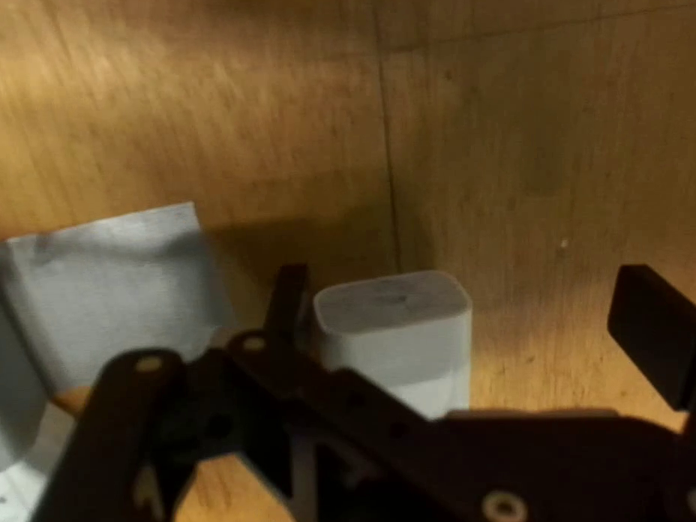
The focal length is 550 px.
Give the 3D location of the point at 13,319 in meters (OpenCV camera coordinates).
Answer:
(-0.090, 0.016, 0.152)

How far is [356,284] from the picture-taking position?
0.494 feet

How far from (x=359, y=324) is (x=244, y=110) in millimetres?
63

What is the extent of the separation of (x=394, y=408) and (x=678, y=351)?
0.260ft

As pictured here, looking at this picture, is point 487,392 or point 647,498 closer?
point 647,498

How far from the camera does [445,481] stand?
7.0 centimetres

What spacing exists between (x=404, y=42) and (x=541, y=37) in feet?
0.131

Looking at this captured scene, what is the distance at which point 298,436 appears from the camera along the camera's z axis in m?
0.096

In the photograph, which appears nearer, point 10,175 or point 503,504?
point 503,504

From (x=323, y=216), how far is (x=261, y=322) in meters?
0.039

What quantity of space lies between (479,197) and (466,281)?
2.9cm

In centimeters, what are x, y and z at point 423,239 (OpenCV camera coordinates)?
(2.4, -0.7, 17.1)

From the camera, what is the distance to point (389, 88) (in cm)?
14.9

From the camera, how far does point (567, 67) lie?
6.17 inches

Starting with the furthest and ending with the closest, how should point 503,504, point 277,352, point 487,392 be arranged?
point 487,392
point 277,352
point 503,504

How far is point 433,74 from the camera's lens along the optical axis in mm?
150

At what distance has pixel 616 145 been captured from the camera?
0.171 meters

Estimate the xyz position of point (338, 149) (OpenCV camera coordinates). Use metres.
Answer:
(-0.003, -0.031, 0.153)

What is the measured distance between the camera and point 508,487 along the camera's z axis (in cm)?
7.0

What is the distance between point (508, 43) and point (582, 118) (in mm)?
34

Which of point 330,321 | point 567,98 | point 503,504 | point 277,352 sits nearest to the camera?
point 503,504

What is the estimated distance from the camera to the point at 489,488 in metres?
0.069

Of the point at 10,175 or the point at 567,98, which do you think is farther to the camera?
the point at 567,98
